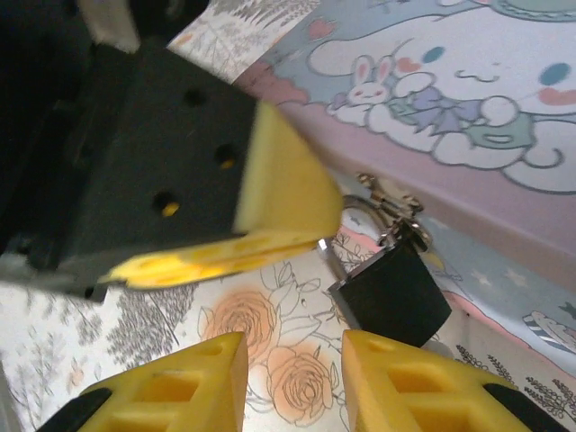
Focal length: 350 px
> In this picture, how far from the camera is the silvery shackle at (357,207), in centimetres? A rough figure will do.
The camera is 12 cm from the silvery shackle at (357,207).
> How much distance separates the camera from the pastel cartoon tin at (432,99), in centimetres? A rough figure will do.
I'd estimate 10 cm.
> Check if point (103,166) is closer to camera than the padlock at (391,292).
yes
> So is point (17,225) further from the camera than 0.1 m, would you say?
no
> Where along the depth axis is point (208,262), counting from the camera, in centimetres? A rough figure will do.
10 cm from the camera.
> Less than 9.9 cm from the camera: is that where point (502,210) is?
yes
